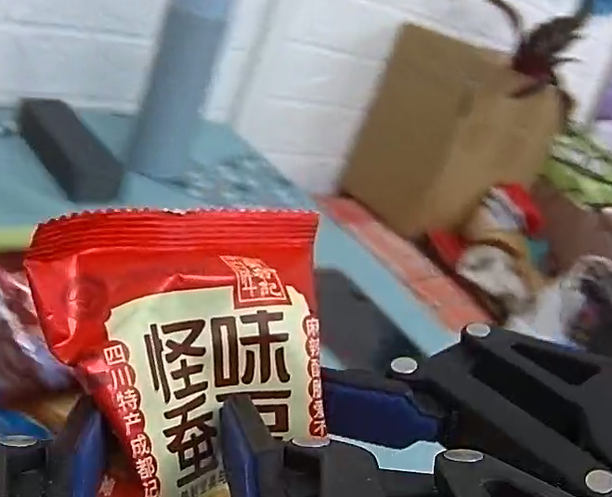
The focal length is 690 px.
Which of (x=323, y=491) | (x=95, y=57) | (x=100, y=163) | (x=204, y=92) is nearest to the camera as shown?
(x=323, y=491)

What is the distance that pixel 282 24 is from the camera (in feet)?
2.580

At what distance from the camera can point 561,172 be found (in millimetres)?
1027

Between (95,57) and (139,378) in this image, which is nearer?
(139,378)

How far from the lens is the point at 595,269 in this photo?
31.92 inches

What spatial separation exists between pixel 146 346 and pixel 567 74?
49.12 inches

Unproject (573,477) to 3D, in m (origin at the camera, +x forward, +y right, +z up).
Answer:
(0.136, 0.059, -0.048)

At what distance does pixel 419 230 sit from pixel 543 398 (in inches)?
29.81

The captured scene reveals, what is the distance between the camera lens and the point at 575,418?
0.155 metres

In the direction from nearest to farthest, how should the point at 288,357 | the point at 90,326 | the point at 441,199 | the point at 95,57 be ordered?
the point at 90,326, the point at 288,357, the point at 95,57, the point at 441,199

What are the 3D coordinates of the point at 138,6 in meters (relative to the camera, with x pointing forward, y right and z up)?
(0.667, -0.165, 0.250)

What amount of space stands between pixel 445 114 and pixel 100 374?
2.558 ft

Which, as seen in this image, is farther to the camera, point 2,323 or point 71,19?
point 71,19

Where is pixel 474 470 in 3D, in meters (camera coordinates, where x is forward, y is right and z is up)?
(0.096, 0.025, -0.032)

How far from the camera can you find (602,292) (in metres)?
0.800

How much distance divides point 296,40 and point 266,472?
2.505ft

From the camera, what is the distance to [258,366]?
0.153 metres

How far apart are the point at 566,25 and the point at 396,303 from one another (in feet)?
1.695

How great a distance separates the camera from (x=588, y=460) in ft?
0.464

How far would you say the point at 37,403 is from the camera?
0.302 metres

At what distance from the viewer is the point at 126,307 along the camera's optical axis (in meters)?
0.141

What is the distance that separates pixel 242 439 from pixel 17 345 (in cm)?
22.2

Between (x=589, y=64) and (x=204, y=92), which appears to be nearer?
(x=204, y=92)
